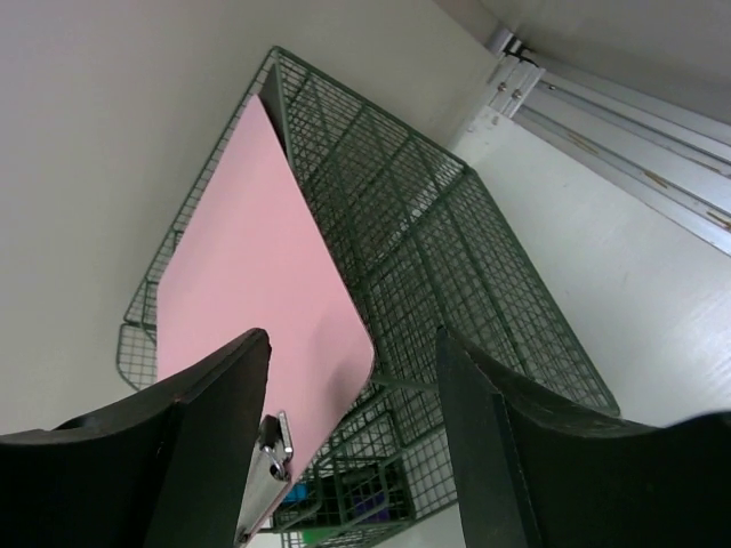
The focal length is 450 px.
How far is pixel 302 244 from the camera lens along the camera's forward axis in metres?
0.207

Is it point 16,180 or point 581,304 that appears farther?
point 16,180

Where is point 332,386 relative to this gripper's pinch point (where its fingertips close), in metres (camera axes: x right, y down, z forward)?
(-0.007, 0.018, 0.007)

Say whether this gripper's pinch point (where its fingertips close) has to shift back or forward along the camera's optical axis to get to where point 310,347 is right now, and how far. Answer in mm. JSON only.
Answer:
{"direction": "forward", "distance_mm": 26}

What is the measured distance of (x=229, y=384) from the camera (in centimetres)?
10.5

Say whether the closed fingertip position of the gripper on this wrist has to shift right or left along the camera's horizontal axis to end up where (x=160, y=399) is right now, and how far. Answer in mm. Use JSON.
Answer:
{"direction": "left", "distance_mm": 35}

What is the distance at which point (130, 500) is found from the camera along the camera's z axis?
6.3cm

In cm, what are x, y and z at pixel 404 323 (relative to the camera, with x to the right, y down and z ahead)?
(4.2, 5.2, 51.1)

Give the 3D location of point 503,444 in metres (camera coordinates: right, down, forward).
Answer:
(0.022, 0.027, 0.074)

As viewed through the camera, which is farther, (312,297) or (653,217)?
(653,217)

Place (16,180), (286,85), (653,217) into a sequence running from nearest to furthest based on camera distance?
(653,217) → (286,85) → (16,180)

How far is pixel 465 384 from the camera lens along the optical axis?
0.103 metres

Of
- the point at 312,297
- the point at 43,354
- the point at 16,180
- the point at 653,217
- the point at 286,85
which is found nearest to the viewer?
the point at 312,297

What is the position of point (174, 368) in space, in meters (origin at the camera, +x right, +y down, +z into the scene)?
(-0.139, 0.065, 0.324)

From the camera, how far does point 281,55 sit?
360 millimetres

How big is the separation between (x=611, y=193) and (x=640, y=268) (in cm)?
6.9

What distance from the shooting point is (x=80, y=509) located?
0.056 m

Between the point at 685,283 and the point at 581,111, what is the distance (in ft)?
0.640

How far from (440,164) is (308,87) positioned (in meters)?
0.172

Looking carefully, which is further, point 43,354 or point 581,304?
point 43,354

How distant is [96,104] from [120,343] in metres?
0.307

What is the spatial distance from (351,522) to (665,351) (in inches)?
11.12

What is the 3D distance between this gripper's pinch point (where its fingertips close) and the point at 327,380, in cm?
2.2

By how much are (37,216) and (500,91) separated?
51.1 cm

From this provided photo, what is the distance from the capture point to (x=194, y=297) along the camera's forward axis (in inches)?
13.00

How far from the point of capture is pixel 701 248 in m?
0.296

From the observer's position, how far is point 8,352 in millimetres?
544
